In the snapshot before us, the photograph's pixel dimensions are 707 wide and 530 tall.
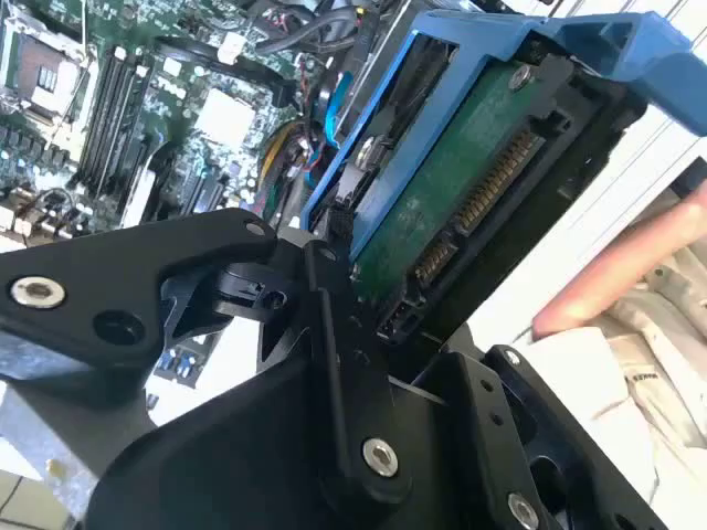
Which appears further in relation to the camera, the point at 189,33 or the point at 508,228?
the point at 189,33

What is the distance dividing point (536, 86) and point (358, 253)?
6.9 centimetres

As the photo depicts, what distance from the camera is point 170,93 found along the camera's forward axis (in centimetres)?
40.6

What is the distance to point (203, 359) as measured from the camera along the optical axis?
44.6cm

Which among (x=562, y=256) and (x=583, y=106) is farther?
(x=562, y=256)

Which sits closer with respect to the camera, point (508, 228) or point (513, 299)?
point (508, 228)

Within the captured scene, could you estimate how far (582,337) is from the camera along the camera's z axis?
0.61 meters

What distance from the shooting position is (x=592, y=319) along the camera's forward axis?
65.6cm

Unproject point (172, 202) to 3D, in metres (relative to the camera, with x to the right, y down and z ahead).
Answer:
(-0.190, -0.065, 0.463)

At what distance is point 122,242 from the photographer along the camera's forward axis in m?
0.08

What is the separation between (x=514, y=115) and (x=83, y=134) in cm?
44.9

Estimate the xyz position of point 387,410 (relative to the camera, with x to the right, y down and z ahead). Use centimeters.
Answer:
(0.6, 2.4, 7.3)

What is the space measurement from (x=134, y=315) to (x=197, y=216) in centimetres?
3.6

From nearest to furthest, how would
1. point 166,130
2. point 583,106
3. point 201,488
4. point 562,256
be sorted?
point 201,488 → point 583,106 → point 166,130 → point 562,256

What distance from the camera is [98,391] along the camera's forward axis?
0.206 feet

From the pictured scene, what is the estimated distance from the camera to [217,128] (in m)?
0.42

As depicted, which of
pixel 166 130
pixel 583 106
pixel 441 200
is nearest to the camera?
pixel 583 106

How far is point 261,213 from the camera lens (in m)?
0.39

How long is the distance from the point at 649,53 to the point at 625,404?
608 mm

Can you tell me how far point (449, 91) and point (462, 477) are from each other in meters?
0.10

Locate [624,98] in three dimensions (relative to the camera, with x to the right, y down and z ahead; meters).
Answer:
(0.050, -0.031, 0.080)

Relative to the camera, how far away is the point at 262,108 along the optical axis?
416mm
